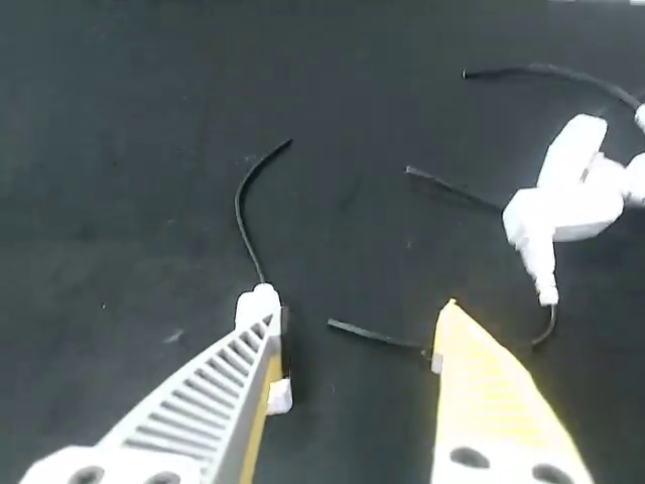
the surface at (141,53) depth (from camera) (cm)	34
point-to-point distance the surface at (534,18)–the surface at (433,87) (cm)	13
the surface at (534,18) camera depth (cm)	38
sensor-to-surface at (433,87) distance (cm)	33
the surface at (618,262) depth value (cm)	25
depth reading for the surface at (222,198) (cm)	27
the surface at (32,125) depth estimate (cm)	30
